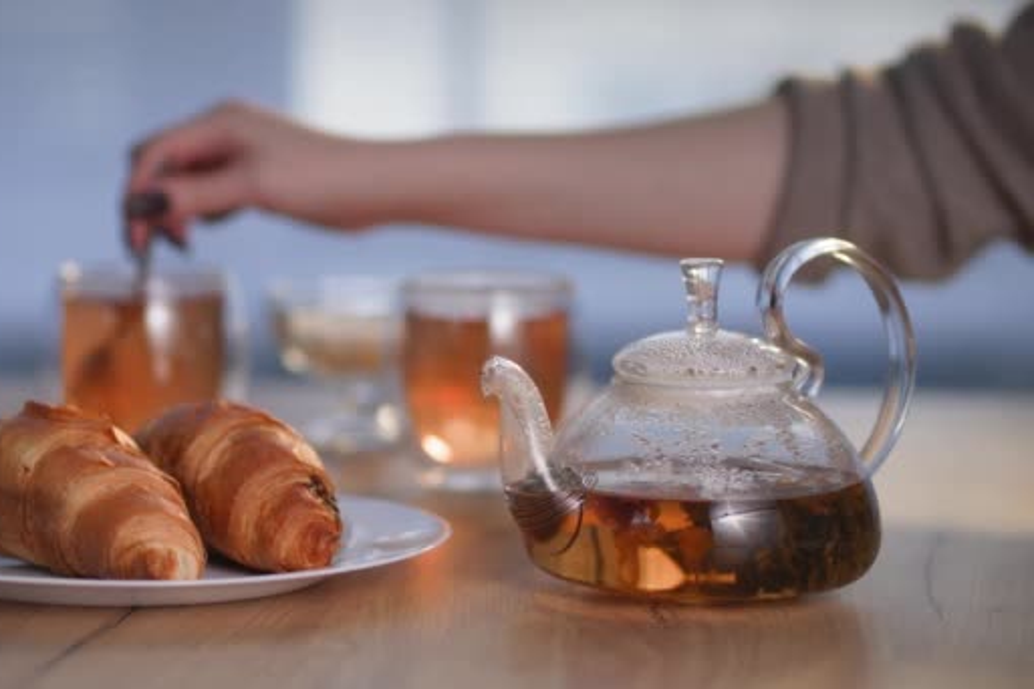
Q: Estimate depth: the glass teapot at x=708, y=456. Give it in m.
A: 1.123 m.
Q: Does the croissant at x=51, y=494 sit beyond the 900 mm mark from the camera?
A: Yes.
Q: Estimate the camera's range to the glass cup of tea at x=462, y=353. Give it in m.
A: 1.471 m.
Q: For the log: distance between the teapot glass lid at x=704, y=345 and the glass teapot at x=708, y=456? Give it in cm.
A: 5.0 cm.
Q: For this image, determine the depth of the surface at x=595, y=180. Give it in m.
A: 1.753 m.
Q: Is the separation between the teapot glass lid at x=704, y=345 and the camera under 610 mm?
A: No.
